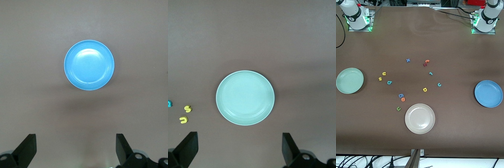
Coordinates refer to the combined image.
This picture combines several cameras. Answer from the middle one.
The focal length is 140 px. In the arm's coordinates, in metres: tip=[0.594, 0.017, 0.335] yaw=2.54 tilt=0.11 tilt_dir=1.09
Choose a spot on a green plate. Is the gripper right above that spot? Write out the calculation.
Green plate: pixel (245, 98)
Spot straight below the gripper: (245, 78)
Error right in the picture ≈ 0.000 m
Error up in the picture ≈ -0.071 m
Picture right, in the arm's axes = (cos(yaw), sin(yaw)) = (cos(2.54), sin(2.54)) = (-0.824, 0.566)
Picture up, in the arm's axes = (-sin(yaw), cos(yaw)) = (-0.566, -0.824)
Move = error right × picture right + error up × picture up = 0.000 × (-0.824, 0.566) + (-0.071) × (-0.566, -0.824) = (0.040, 0.059) m
Target = tip + move = (0.594, 0.017) + (0.040, 0.059) = (0.634, 0.076) m
Distance to move = √(0.040² + 0.059²) = 0.071 m
Lined up (within 0.02 m)? 0.071 ≥ 0.02, so no
